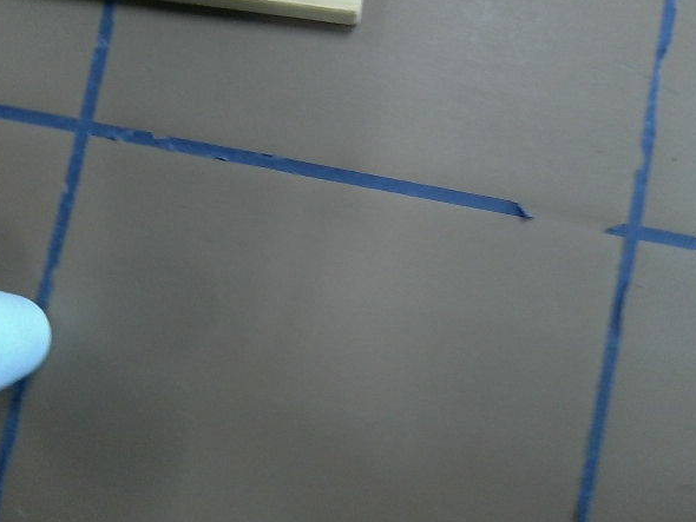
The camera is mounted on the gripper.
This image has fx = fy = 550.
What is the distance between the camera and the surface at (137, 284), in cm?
37.4 cm
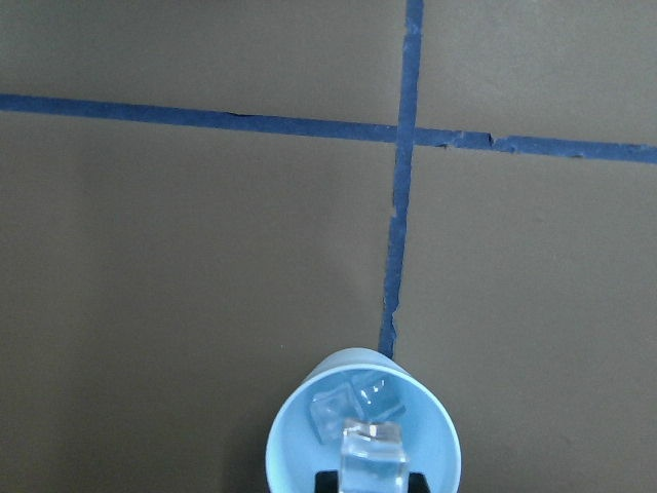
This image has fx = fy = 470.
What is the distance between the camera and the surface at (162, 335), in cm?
27.2 cm
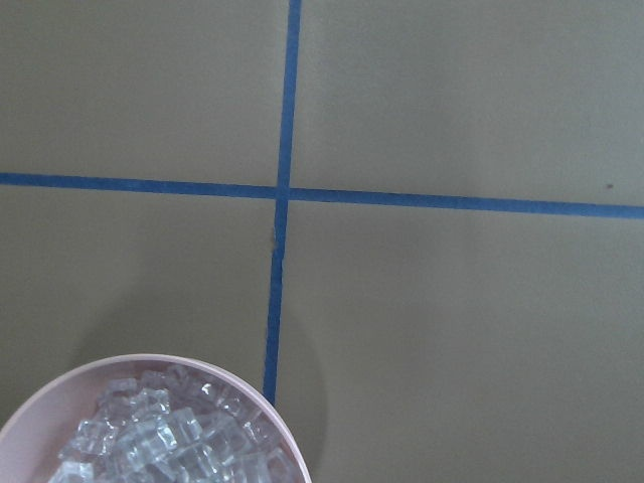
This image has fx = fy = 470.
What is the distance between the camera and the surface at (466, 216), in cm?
37.2 cm
